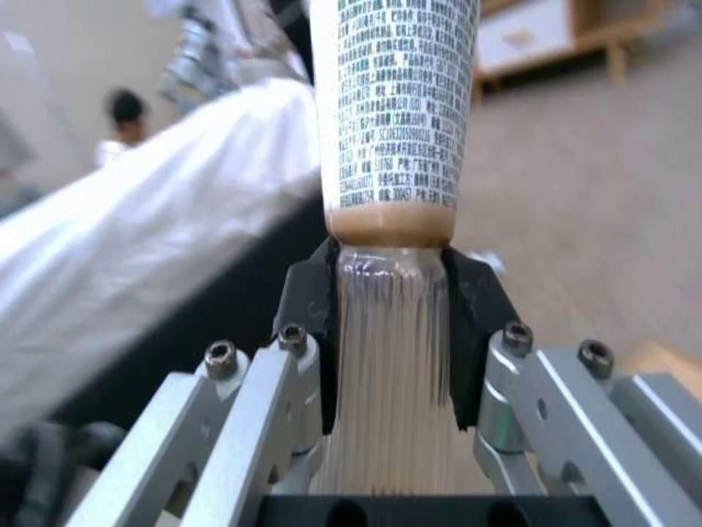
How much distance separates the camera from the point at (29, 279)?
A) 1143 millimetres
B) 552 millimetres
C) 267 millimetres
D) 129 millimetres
B

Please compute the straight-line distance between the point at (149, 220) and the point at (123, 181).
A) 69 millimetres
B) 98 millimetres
A

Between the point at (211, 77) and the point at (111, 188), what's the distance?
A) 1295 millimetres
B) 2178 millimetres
B

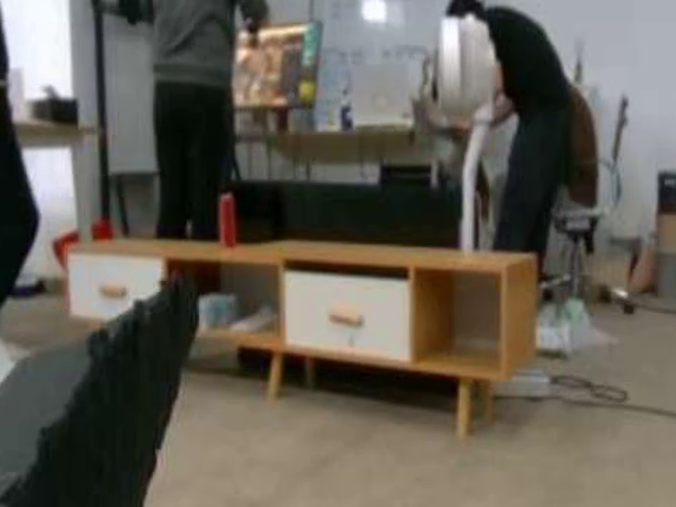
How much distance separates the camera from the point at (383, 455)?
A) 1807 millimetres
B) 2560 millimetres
A

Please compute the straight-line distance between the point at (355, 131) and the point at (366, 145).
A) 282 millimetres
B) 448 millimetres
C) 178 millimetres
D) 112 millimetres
D

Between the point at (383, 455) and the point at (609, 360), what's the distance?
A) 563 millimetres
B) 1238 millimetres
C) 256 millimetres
B

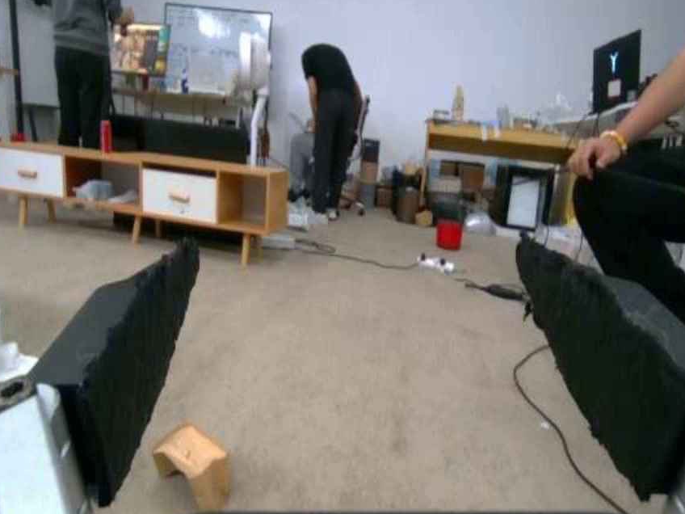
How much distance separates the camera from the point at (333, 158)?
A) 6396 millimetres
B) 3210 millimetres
B

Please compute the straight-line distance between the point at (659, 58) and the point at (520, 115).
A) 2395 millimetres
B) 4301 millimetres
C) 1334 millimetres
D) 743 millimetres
C

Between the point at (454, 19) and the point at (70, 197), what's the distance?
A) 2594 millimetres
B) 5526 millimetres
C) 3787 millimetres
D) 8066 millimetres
C

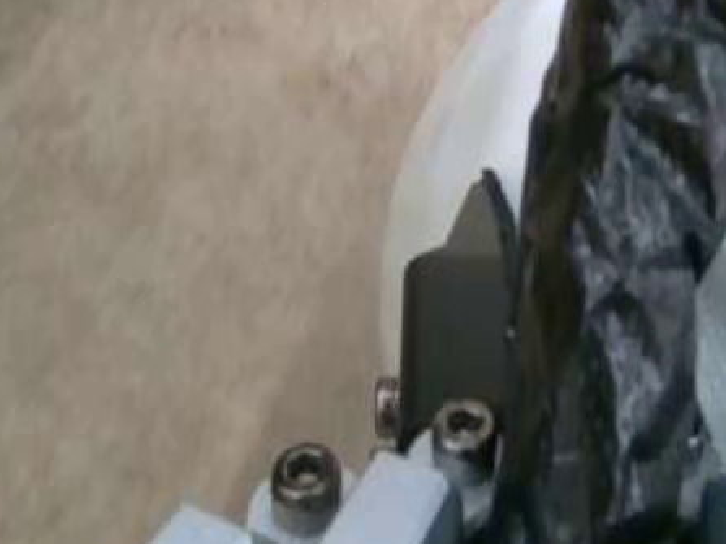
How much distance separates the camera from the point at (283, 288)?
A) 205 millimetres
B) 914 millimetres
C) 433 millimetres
C

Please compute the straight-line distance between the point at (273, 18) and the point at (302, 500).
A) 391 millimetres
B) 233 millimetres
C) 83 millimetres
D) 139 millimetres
A

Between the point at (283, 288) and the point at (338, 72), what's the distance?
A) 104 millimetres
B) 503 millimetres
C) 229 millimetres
A

